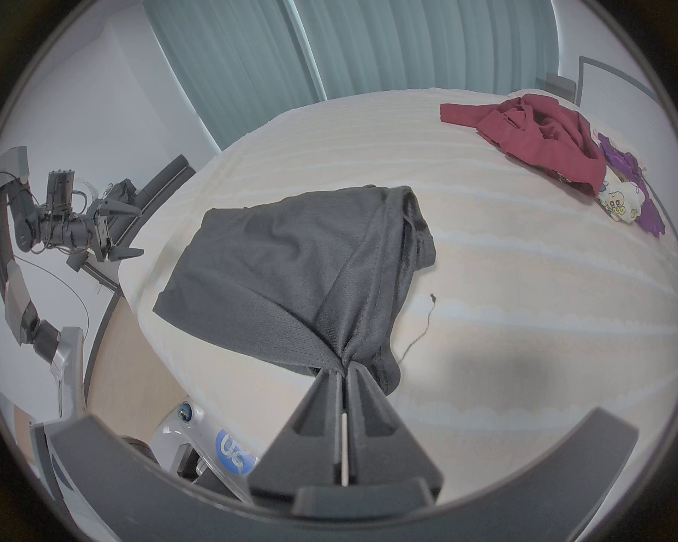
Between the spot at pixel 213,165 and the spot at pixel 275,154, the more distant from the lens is the spot at pixel 213,165.
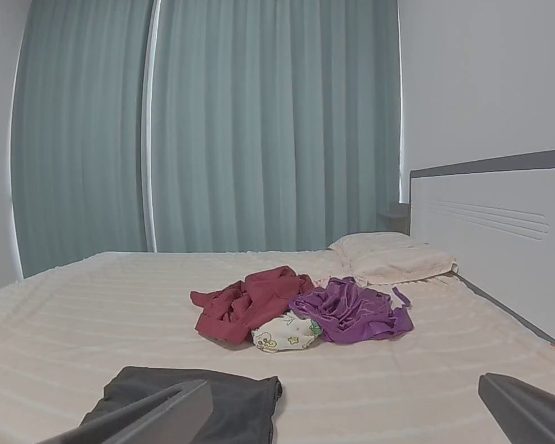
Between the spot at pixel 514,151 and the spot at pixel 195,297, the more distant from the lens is the spot at pixel 195,297.
